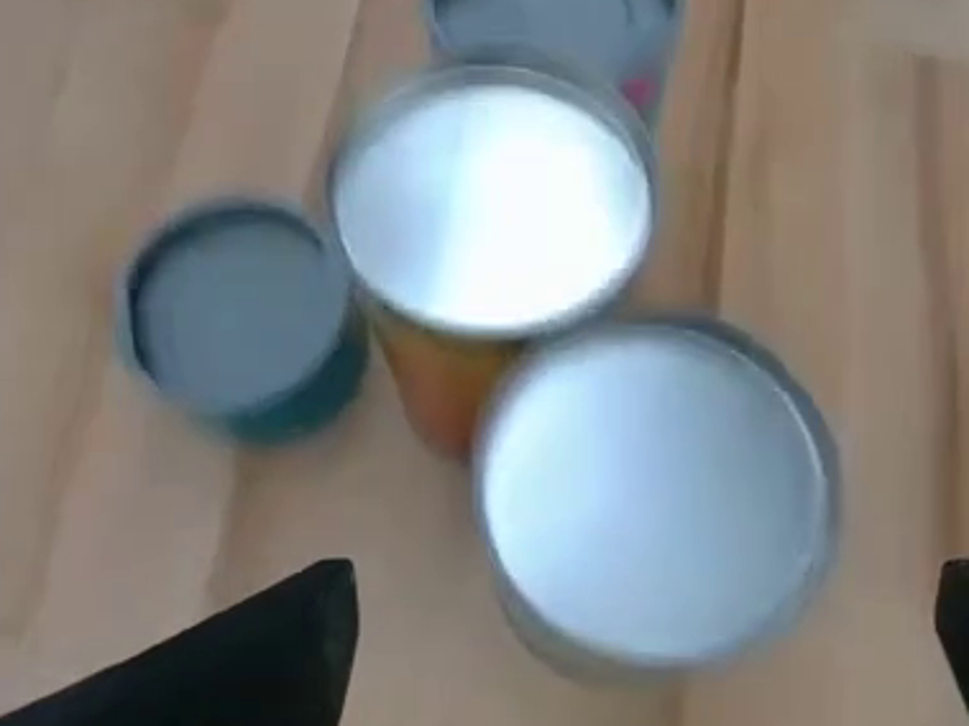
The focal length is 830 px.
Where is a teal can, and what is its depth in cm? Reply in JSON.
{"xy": [239, 318], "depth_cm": 23.2}
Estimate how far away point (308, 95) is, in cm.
28.5
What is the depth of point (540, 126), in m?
0.17
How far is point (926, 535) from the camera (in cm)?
25.0
